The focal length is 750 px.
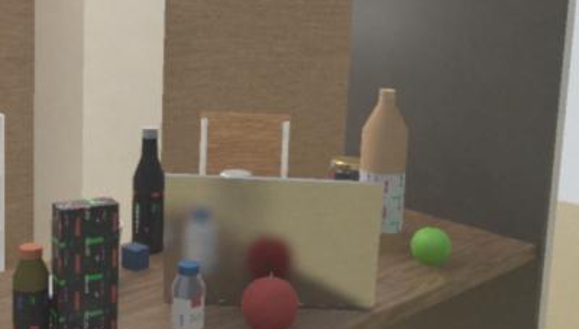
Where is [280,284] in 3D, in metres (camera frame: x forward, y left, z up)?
(1.092, 0.014, -0.170)

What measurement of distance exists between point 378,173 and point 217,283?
1.358ft

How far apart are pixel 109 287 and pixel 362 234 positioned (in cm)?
38.1

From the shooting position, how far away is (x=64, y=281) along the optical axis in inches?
39.72

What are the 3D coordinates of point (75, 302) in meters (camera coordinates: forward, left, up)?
(1.024, 0.286, -0.183)

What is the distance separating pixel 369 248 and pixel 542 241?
1.817 feet

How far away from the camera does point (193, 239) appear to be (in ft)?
3.797

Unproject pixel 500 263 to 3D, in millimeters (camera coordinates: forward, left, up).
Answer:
(1466, -401, -186)

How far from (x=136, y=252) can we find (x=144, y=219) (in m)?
0.093

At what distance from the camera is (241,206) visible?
1143mm

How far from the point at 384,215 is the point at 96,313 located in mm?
612

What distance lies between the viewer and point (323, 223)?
115.5cm

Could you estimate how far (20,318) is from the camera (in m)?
1.014

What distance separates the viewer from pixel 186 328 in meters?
1.059

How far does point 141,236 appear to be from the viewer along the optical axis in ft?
4.560

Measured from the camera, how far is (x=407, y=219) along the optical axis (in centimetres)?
170.4

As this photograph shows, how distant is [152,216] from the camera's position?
4.540 ft
